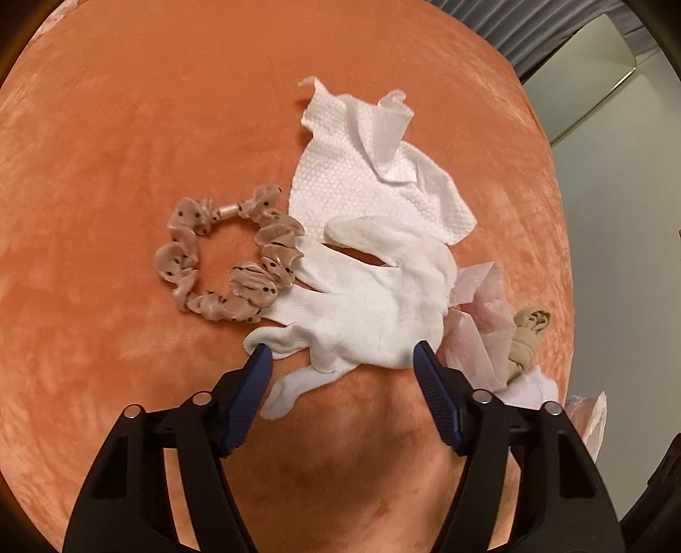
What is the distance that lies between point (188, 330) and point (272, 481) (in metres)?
0.094

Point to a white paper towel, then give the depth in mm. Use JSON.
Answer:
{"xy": [362, 179], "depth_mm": 171}

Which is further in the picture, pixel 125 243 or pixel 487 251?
pixel 487 251

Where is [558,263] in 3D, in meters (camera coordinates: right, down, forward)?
(0.295, -0.018, 0.267)

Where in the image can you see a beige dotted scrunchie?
[230,259]

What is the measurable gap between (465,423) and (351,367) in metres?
0.072

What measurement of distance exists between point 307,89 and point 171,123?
11.5 cm

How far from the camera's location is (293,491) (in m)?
0.109

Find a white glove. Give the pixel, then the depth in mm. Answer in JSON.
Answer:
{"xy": [365, 306], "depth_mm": 133}

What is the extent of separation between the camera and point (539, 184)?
0.306 metres

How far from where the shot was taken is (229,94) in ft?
0.509

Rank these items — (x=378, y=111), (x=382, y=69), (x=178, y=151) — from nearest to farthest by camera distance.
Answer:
(x=178, y=151)
(x=378, y=111)
(x=382, y=69)

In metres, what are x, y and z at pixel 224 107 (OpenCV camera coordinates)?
(-0.086, -0.125, 0.151)

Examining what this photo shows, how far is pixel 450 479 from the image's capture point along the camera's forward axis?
0.141 meters

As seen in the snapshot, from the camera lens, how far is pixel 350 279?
0.455 feet

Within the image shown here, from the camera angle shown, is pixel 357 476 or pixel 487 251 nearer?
pixel 357 476

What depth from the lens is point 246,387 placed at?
3.22 inches

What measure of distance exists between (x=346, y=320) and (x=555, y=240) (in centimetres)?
35.0

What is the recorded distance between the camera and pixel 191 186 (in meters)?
0.131

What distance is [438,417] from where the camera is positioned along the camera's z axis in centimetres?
8.0

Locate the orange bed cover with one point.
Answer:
(106, 127)
